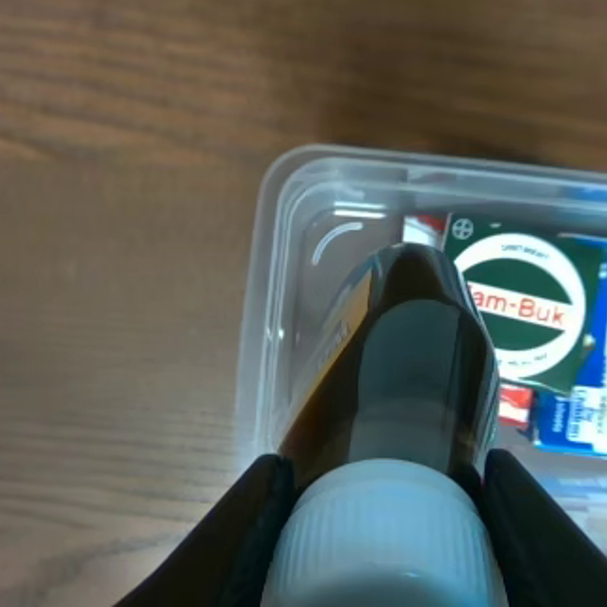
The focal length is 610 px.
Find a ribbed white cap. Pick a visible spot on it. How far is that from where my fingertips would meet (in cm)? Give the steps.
Where the fingertips would meet: at (361, 485), depth ≈ 9.5 cm
Ribbed white cap: at (385, 543), depth ≈ 6.9 cm
Forward = object depth - fingertip depth = 6.9 - 9.5 = -2.6 cm
Right of the fingertips ≈ 0.3 cm
Down from the fingertips ≈ -0.3 cm
Total distance = √(forward² + right² + down²) = √((-2.6)² + 0.3² + (-0.3)²) = 2.6 cm
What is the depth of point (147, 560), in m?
0.296
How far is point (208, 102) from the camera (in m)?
0.303
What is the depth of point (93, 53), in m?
0.299
